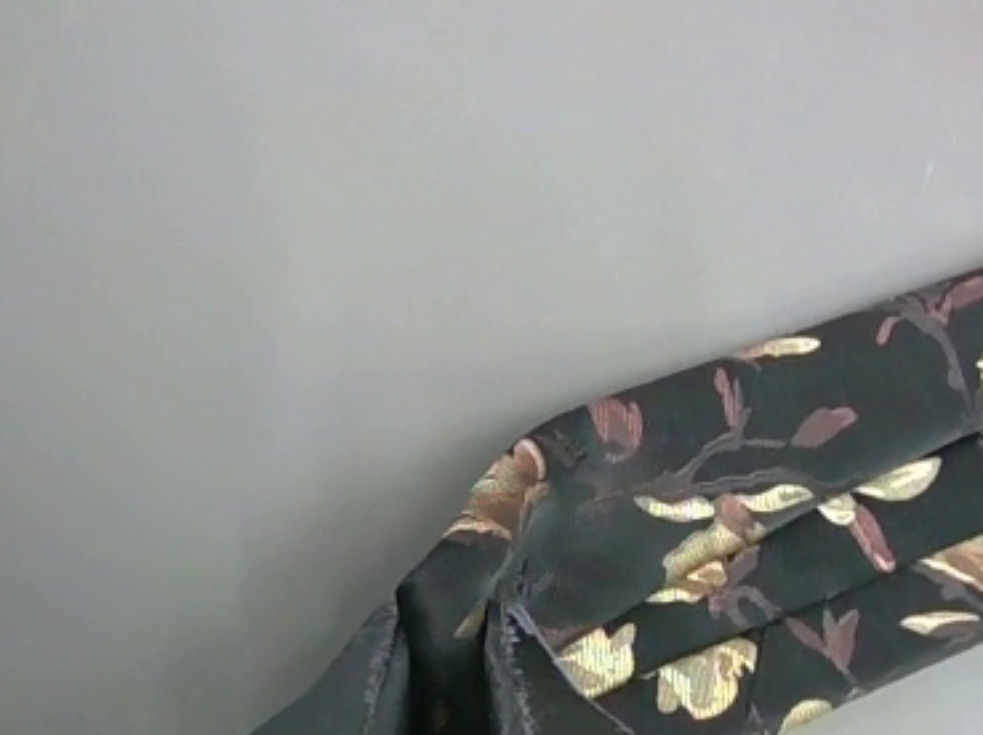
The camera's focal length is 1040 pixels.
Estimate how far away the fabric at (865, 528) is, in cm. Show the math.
Physical size ≈ 6.4 cm
Endpoints: (786, 336), (922, 663)
Size in pixels = √((922 - 786)² + (663 - 336)²) = 354 px
Distance = focal length × physical size / size in pixels = 1040 × 6.4 / 354 = 18.8 cm
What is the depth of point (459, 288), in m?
0.175
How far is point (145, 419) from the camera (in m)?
0.151
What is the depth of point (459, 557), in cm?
14.3
